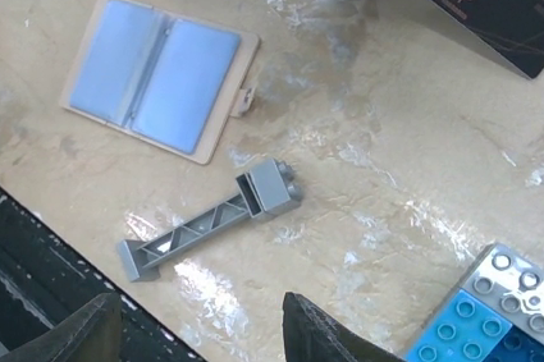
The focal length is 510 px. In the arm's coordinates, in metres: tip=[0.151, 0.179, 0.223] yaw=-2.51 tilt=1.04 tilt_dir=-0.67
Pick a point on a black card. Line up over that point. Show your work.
Black card: at (524, 9)
Spot straight below the gripper: (332, 300)
Error right in the image ~ 0.122 m
Error up in the image ~ 0.176 m
Image right, in the arm's axes = (cos(yaw), sin(yaw)) = (cos(-2.51), sin(-2.51)) = (-0.807, -0.590)
Image up, in the arm's axes = (-sin(yaw), cos(yaw)) = (0.590, -0.807)
Move = error right * image right + error up * image up = 0.122 * (-0.807, -0.590) + 0.176 * (0.590, -0.807) = (0.005, -0.214) m
Goal = tip + move = (0.151, 0.179) + (0.005, -0.214) = (0.156, -0.035) m
Length of the move = sqrt(0.005**2 + (-0.214)**2) = 0.214 m
Already lined up (within 0.02 m)? 0.214 >= 0.02, so no
